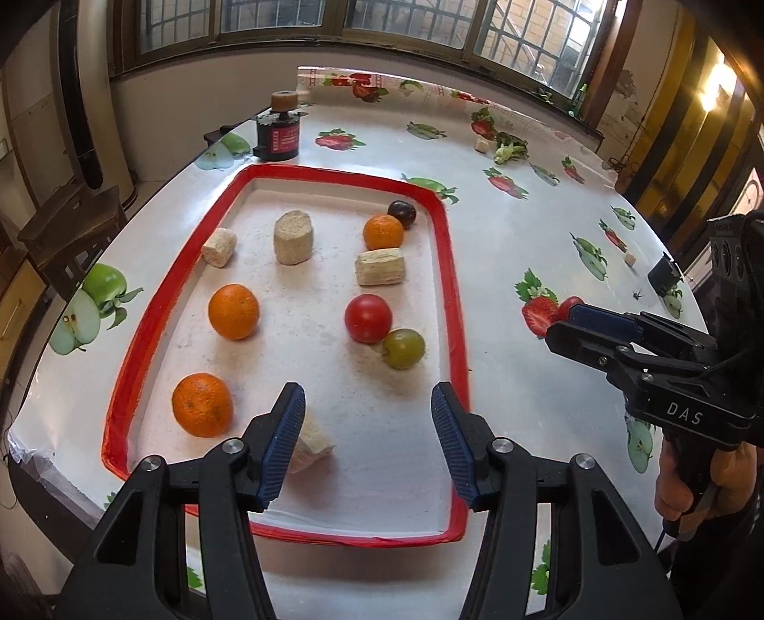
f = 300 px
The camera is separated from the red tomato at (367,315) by 18.4 centimetres.
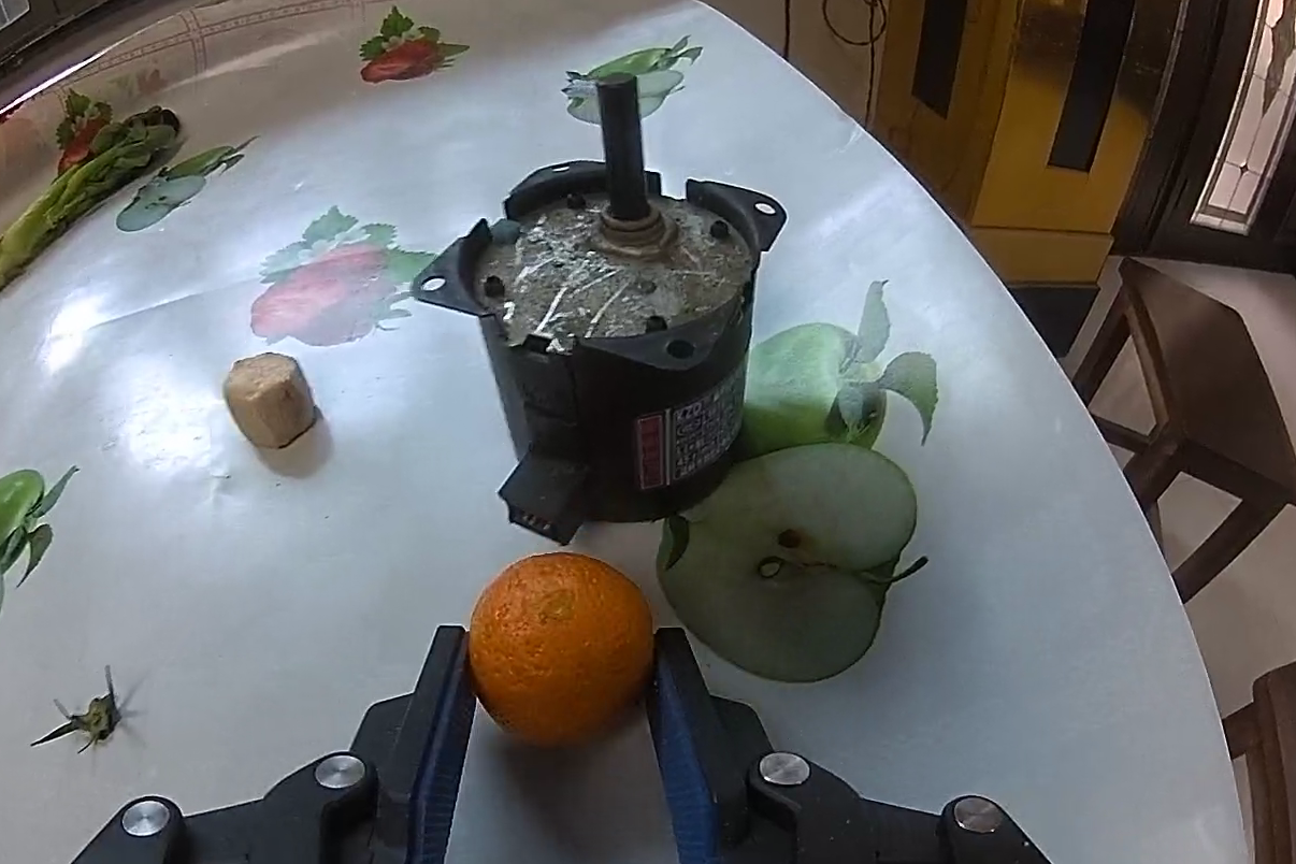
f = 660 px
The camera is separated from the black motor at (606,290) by 12.0 centimetres.
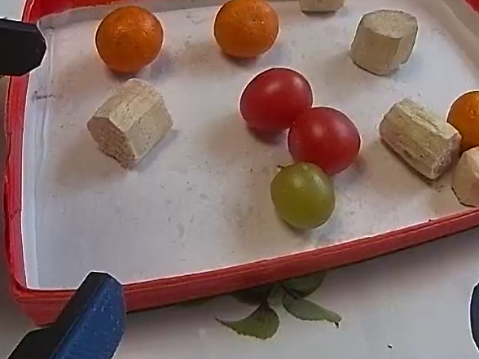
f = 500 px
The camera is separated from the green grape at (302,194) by 20.2 centimetres.
